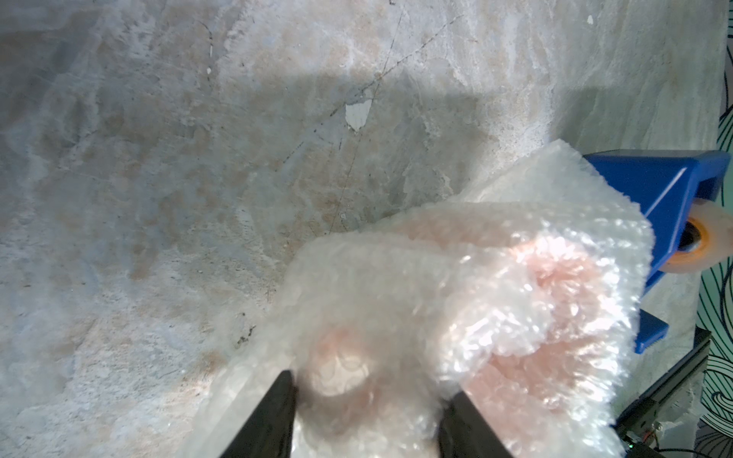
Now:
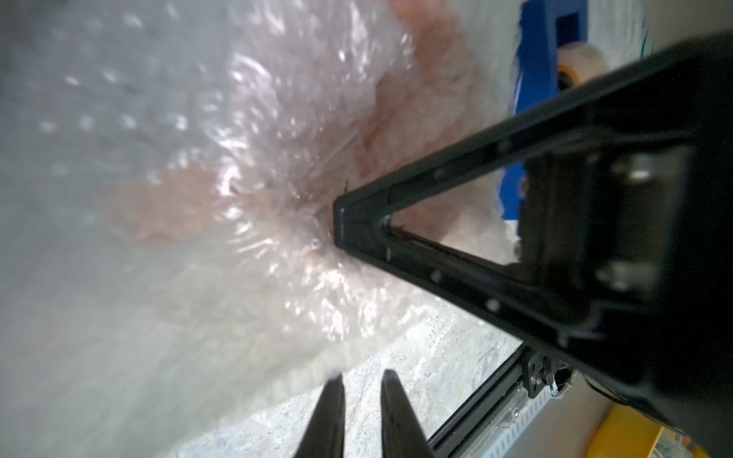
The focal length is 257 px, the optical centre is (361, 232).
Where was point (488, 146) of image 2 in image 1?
moved
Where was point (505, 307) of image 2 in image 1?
moved
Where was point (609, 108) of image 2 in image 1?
moved
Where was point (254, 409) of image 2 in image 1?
out of view
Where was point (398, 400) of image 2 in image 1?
on the gripper
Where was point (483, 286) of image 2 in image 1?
moved
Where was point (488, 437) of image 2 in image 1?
out of view
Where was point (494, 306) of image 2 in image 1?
moved
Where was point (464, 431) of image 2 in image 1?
out of view
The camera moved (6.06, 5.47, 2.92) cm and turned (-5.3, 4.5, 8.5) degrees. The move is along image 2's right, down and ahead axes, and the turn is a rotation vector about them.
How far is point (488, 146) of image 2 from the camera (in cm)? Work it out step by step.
In image 1: it moved, so can't triangulate
Depth ≈ 6.5 cm
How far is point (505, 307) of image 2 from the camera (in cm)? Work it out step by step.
In image 1: it moved, so can't triangulate
Depth ≈ 6.9 cm
